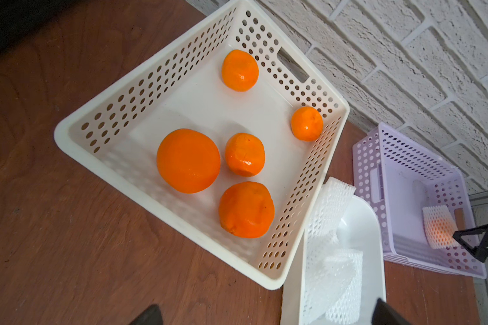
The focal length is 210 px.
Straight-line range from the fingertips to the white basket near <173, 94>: 32.6 centimeters.
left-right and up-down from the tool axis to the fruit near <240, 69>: 4.6 centimeters to the left and 9.3 centimeters up.
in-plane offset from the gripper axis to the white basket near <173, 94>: 14.5 centimeters to the left and 6.1 centimeters up.
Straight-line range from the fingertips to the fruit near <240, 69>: 34.4 centimeters.
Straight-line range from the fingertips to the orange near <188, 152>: 20.8 centimeters.
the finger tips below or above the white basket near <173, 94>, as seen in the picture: Below.
